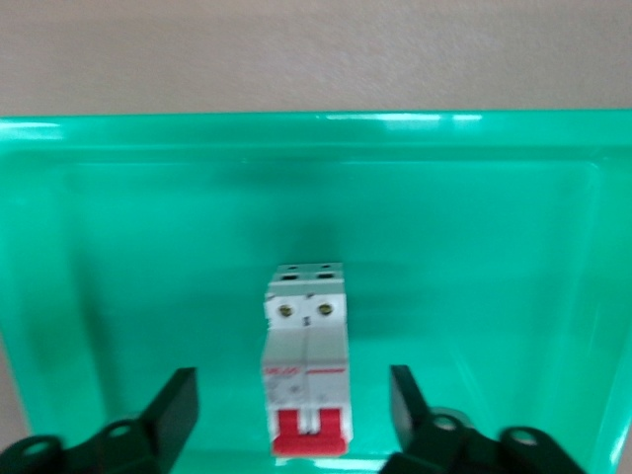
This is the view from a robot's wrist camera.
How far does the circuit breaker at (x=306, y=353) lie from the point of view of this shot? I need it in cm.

15.9

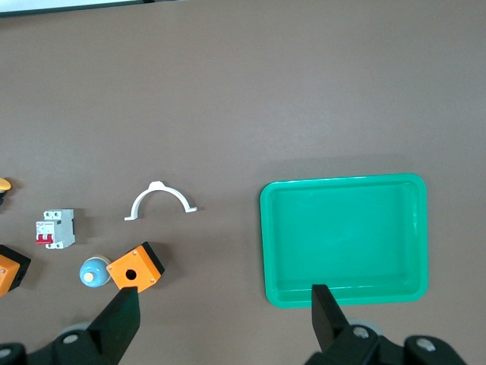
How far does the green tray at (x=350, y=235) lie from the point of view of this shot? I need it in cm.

61.8

